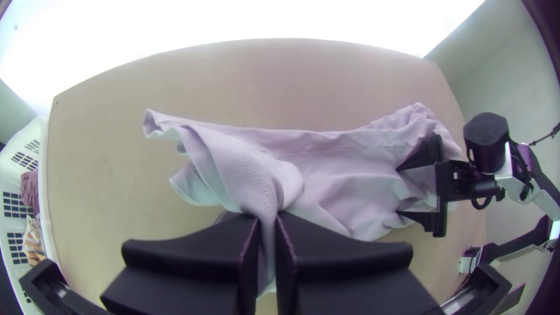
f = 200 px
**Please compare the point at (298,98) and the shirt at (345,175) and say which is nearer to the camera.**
The shirt at (345,175)

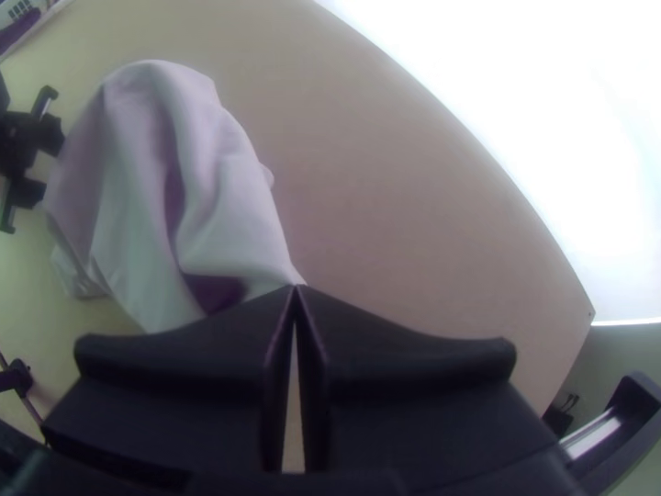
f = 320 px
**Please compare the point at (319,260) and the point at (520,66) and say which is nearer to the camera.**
The point at (319,260)

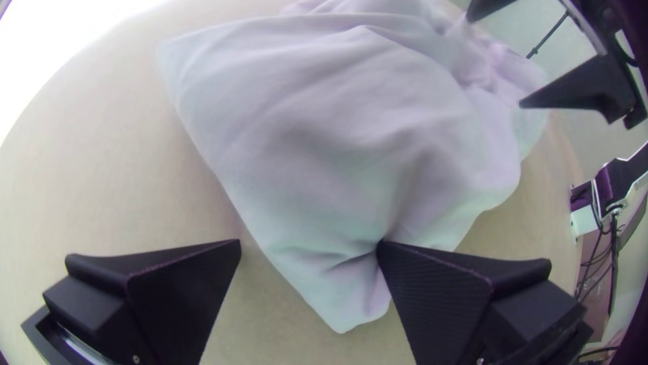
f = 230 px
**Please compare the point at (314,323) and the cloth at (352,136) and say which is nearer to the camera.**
The cloth at (352,136)

